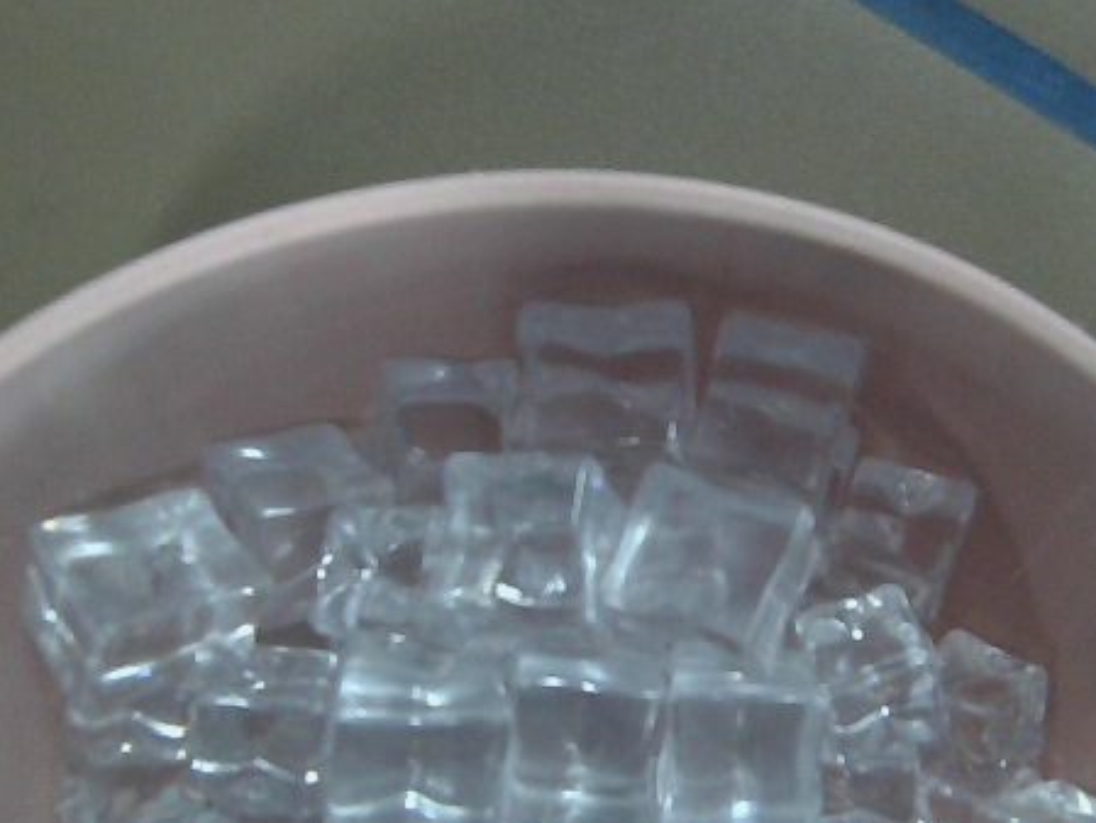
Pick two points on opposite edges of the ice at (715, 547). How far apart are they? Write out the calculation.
Physical span ≈ 2.1 cm
Opposite edges: (693, 634), (732, 487)
Apparent span = √((732 - 693)² + (634 - 487)²) = 152 px
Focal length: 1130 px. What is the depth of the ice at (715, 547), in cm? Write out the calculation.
Depth = focal length × physical span / apparent span = 1130 × 2.1 / 152 = 15.6 cm
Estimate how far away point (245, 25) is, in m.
0.200
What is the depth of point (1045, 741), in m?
0.187
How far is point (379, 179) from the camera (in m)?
0.205
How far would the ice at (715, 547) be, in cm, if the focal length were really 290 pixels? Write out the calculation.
Depth = focal length × physical span / apparent span = 290 × 2.1 / 152 = 4.0 cm
